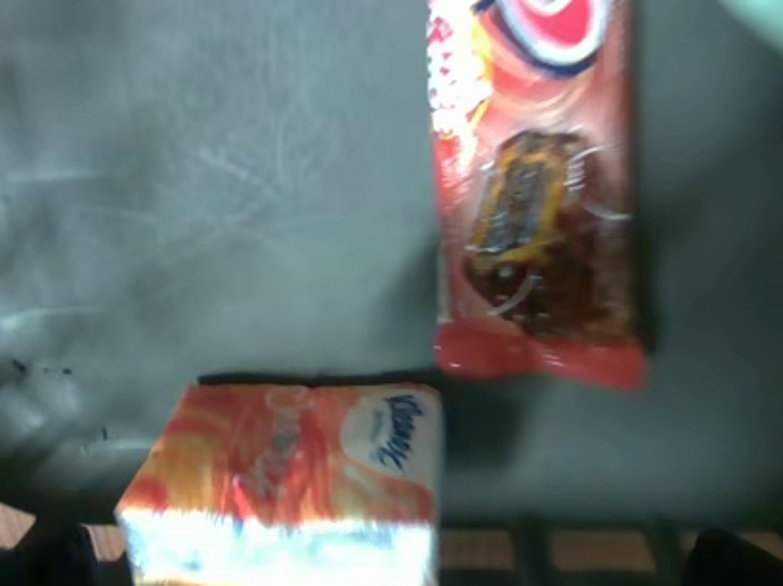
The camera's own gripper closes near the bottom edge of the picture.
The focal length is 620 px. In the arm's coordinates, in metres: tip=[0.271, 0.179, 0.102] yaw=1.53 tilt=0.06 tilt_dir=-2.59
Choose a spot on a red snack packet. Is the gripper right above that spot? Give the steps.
Red snack packet: pixel (526, 56)
Where the gripper would land: (392, 351)
Gap right in the image ≈ 0.027 m
Gap up in the image ≈ 0.073 m
Image right, in the arm's axes = (cos(yaw), sin(yaw)) = (cos(1.53), sin(1.53)) = (0.041, 0.999)
Image up, in the arm's axes = (-sin(yaw), cos(yaw)) = (-0.999, 0.041)
Move = gap right × image right + gap up × image up = 0.027 × (0.041, 0.999) + 0.073 × (-0.999, 0.041) = (-0.072, 0.030) m
Goal = tip + move = (0.271, 0.179) + (-0.072, 0.030) = (0.199, 0.209) m
Distance to move = √((-0.072)² + 0.030²) = 0.078 m
Lined up (within 0.02 m)? 0.078 ≥ 0.02, so no
